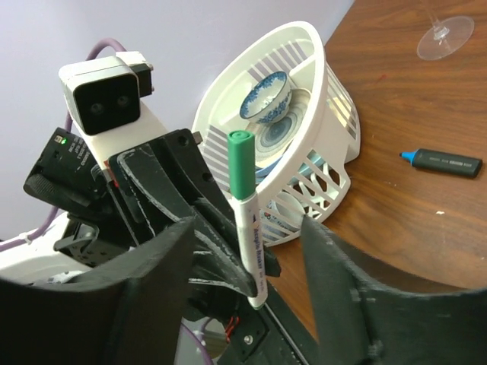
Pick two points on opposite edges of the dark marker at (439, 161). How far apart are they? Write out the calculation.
Real span: about 2.4 cm
Opposite edges: (438, 171), (442, 152)
Span in the image = sqrt((442 - 438)^2 + (171 - 152)^2) = 19 px
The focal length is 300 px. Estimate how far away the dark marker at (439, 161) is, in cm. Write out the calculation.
Distance = focal length * real span / span in the image = 300 * 2.4 / 19 = 37.9 cm
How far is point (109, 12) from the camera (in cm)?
56.1
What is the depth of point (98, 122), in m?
0.20
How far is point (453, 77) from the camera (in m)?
0.42
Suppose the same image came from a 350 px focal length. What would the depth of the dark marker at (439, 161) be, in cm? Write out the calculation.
Distance = focal length * real span / span in the image = 350 * 2.4 / 19 = 44.2 cm
